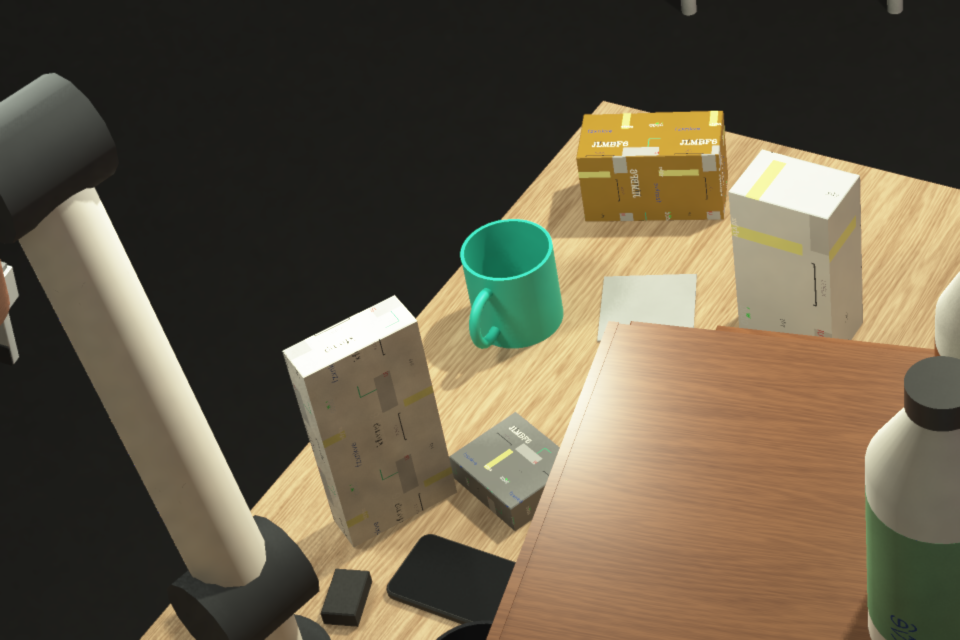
Prompt: distance camera the box located at 507,468
Tell me briefly.
Response: The box located at 507,468 sits 162 centimeters from the camera.

Prompt: Between the block located at 346,597 and the mug located at 516,298, what's the distance? Answer in a sentence.
Response: Measured in 3D, the distance from the block located at 346,597 to the mug located at 516,298 is 33 centimeters.

Prompt: The box located at 507,468 from the surface at 351,390, distance? Answer in a sentence.
Response: The distance separating the box located at 507,468 and the surface at 351,390 is roughly 18 centimeters.

Prompt: distance from camera to the block located at 346,597? Answer in a sentence.
Response: The range from the camera to the block located at 346,597 is 156 centimeters.

Prompt: Can you tell how far the mug located at 516,298 is from the camera? Answer in a sentence.
Response: As far as I can tell, the mug located at 516,298 is 173 centimeters from the camera.

Prompt: I'm trying to figure out if the surface at 825,101 or the surface at 837,254 is closer to the camera. Which? Answer in a sentence.
Response: Between the surface at 837,254 and the surface at 825,101, the nearer to the camera turns out to be the surface at 837,254.

